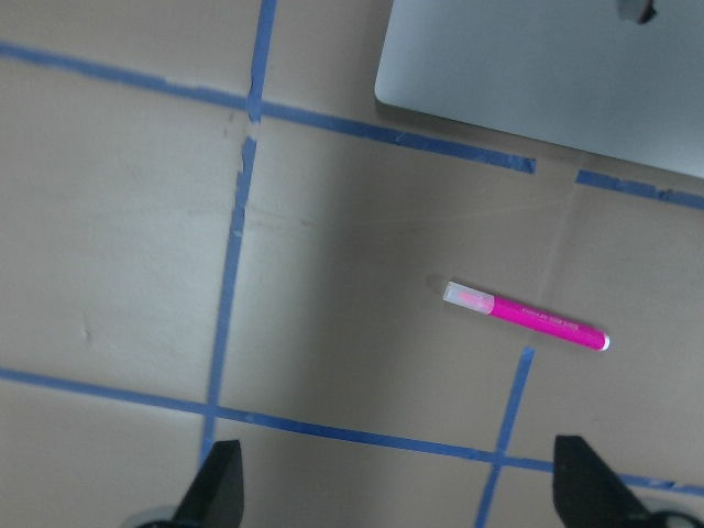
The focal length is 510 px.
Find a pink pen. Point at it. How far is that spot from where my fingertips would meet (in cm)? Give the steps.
Where the fingertips would meet: pixel (394, 449), depth ~ 16.0 cm
Pink pen: pixel (548, 323), depth ~ 39.2 cm
Forward = object depth - fingertip depth = 39.2 - 16.0 = 23.2 cm
Right of the fingertips ~ 13.6 cm
Down from the fingertips ~ -1.3 cm
Distance = sqrt(forward**2 + right**2 + down**2) = sqrt(23.2**2 + 13.6**2 + (-1.3)**2) = 26.9 cm
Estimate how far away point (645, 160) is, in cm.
36.4
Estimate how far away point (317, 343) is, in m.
0.405
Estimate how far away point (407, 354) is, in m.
0.408
